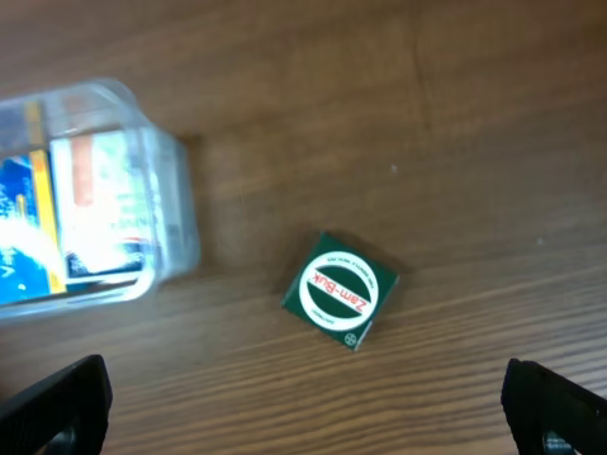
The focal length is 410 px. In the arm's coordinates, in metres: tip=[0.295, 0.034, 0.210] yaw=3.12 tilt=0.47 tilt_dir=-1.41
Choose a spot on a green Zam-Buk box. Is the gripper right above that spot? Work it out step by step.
Green Zam-Buk box: at (341, 287)
Where the gripper would land: (342, 285)
Error right in the image ≈ -0.001 m
Error up in the image ≈ -0.001 m
Image right, in the arm's axes = (cos(yaw), sin(yaw)) = (cos(3.12), sin(3.12)) = (-1.000, 0.022)
Image up, in the arm's axes = (-sin(yaw), cos(yaw)) = (-0.022, -1.000)
Move = error right * image right + error up * image up = -0.001 * (-1.000, 0.022) + (-0.001) * (-0.022, -1.000) = (0.001, 0.001) m
New position = tip + move = (0.295, 0.034) + (0.001, 0.001) = (0.296, 0.035) m
Distance to move = sqrt(0.001^2 + 0.001^2) = 0.001 m
Lined up (within 0.02 m)? 0.001 < 0.02, so yes
